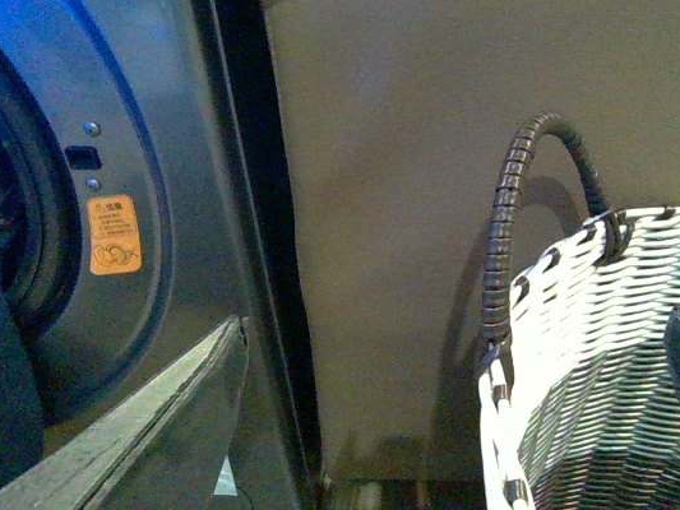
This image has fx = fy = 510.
**Question:** What side-to-side motion aligns the claw with the woven basket seen at [657, 306]? (Unit: cm) Roughly is fine.
**Answer:** 17 centimetres right

**Question:** how far in front of the tool tip is the woven basket seen at [657, 306], along the approach
(Unit: cm) Roughly is fine.
**Answer:** 19 centimetres

